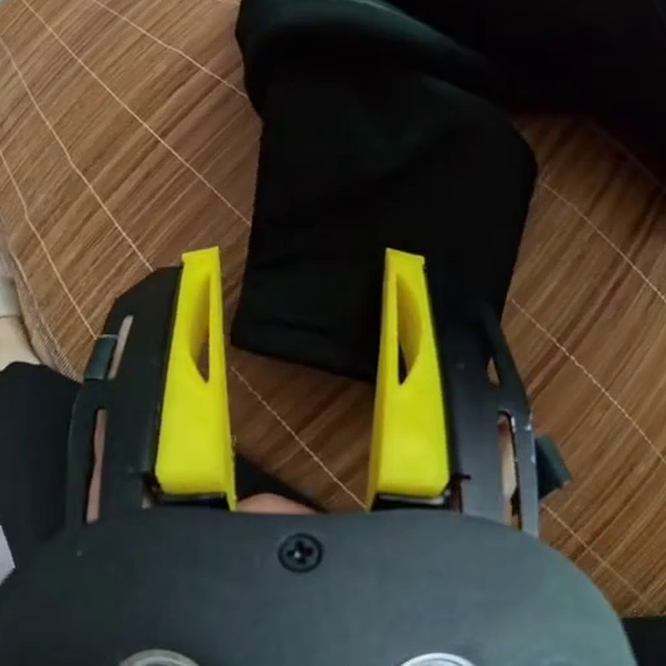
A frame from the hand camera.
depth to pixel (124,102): 297 millimetres
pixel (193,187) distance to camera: 277 millimetres
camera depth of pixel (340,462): 245 millimetres
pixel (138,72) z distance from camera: 297 millimetres
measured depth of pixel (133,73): 299 millimetres
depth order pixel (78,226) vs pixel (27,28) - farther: Pixel (27,28)
